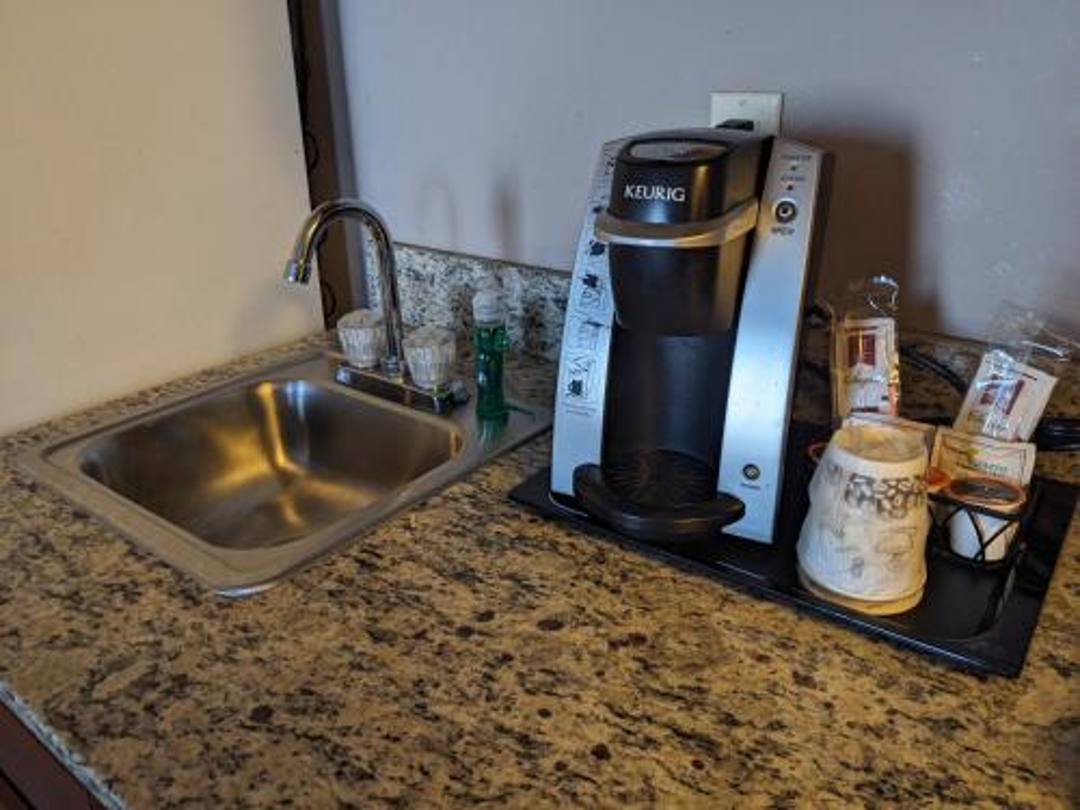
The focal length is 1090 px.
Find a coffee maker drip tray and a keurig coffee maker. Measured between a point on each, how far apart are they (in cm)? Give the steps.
Coffee maker drip tray: pixel (657, 497), depth ≈ 73.0 cm
Keurig coffee maker: pixel (685, 333), depth ≈ 69.5 cm
Offset in the image plane ≈ 10.9 cm
Depth offset = 73.0 - 69.5 = 3.5 cm
Total distance = √(offset in the image plane² + depth offset²) = √(10.9² + 3.5²) = 11.4 cm
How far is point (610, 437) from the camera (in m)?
0.78
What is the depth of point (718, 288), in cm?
68.0
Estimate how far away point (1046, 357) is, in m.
0.74
